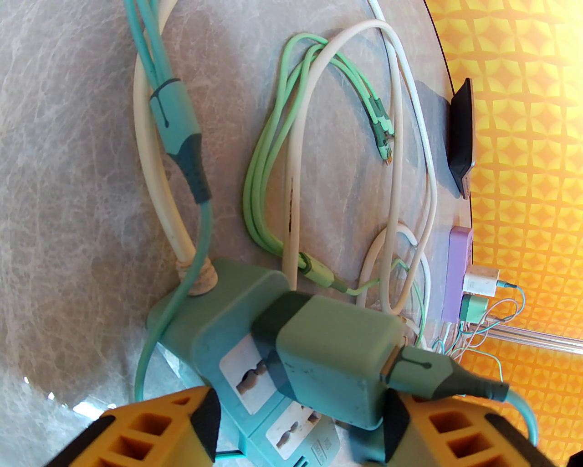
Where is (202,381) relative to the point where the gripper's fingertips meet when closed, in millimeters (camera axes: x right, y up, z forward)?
(-24, 1, -2)

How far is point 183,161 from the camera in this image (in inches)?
3.25

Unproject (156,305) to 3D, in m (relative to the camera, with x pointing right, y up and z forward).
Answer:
(-0.050, -0.022, 0.103)

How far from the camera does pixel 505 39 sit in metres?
0.289

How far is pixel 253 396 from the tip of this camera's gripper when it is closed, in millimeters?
15

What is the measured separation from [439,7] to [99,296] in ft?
1.774

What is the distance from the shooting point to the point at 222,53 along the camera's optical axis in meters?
0.108

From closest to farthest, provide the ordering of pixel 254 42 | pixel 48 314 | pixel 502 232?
pixel 48 314 < pixel 254 42 < pixel 502 232

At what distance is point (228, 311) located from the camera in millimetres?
93

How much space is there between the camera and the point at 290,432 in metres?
0.117

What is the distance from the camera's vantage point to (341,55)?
15.9cm

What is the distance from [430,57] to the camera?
0.302 metres

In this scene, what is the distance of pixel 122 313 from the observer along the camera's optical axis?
0.095 metres

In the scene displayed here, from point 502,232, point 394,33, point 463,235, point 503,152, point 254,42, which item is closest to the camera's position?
point 254,42

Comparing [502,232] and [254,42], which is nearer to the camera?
[254,42]

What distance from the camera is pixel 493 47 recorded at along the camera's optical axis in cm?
31.3

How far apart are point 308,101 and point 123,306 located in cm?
12.2

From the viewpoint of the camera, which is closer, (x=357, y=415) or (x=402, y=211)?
(x=357, y=415)

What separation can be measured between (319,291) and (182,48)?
0.150 m

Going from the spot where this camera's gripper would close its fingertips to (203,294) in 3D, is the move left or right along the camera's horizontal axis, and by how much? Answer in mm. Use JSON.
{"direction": "left", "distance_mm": 25}

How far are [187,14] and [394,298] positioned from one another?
26.8cm

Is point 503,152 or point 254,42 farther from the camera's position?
point 503,152

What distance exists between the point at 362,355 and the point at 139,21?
0.445 feet

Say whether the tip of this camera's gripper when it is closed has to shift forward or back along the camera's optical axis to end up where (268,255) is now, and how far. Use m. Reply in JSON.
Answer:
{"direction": "forward", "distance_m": 0.055}

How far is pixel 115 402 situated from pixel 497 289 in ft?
2.956

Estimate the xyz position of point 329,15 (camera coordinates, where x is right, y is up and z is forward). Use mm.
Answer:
(24, 148, 153)

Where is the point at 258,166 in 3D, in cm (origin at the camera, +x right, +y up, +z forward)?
(-1.4, 3.3, 12.6)
